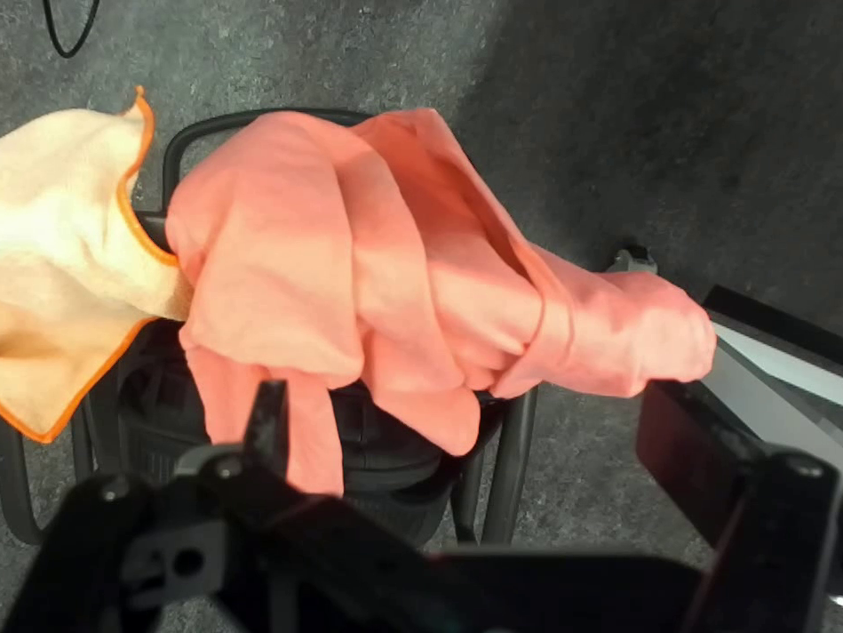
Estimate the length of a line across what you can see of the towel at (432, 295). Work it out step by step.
Real size: about 26.7 cm
Opposite edges: (375, 117), (476, 432)
Apparent size = sqrt((476 - 375)^2 + (432 - 117)^2) = 331 px
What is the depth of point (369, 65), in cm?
117.3
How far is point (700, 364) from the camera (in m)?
0.361
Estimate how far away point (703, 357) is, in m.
0.359
